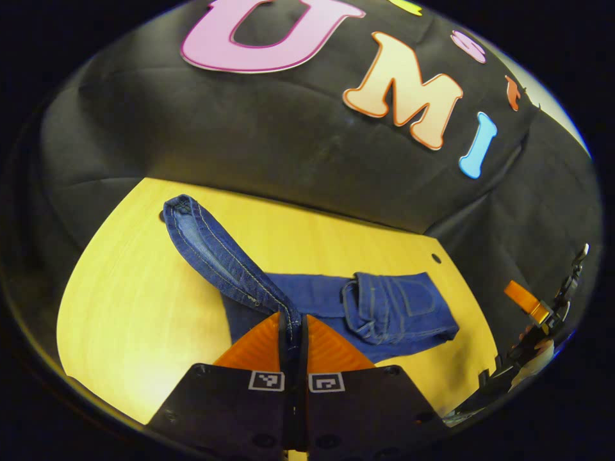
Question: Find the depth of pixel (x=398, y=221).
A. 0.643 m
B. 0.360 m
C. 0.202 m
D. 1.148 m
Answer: A. 0.643 m

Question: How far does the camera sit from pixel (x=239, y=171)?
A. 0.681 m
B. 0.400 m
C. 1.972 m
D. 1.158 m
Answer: B. 0.400 m

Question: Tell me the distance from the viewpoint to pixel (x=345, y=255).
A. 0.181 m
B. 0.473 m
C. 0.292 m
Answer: B. 0.473 m

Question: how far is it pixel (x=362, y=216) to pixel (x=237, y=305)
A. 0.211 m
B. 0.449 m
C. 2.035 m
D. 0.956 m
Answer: B. 0.449 m

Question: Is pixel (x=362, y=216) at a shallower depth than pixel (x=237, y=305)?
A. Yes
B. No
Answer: B. No

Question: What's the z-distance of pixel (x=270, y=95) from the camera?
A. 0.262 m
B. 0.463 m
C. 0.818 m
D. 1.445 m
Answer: A. 0.262 m

